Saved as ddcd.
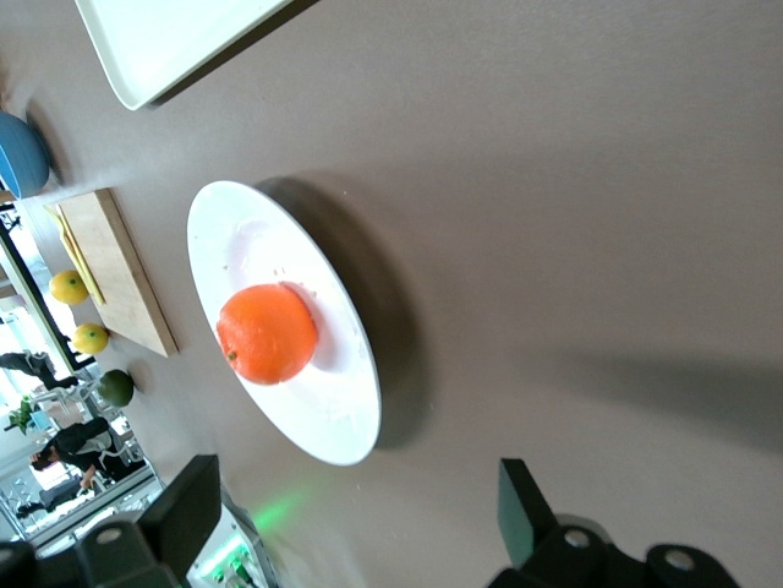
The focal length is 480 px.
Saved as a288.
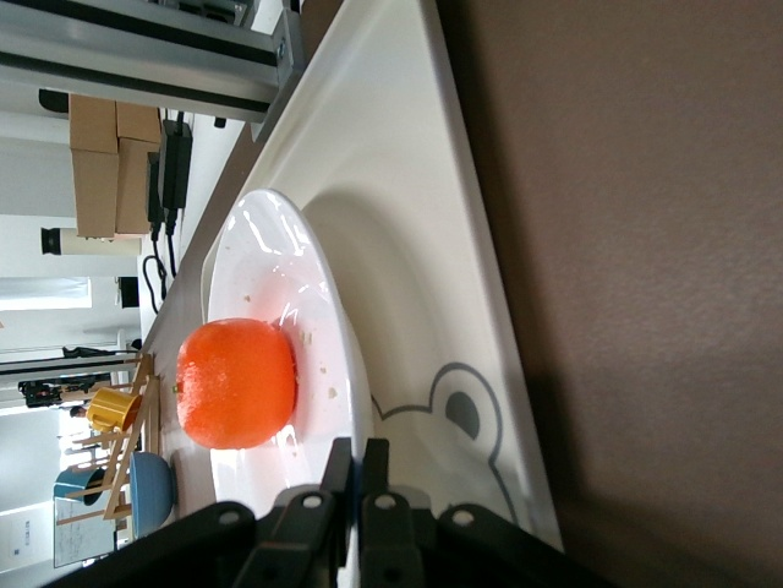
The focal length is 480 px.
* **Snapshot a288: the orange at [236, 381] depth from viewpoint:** 9.0 inches
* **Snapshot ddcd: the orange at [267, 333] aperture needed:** 2.8 inches
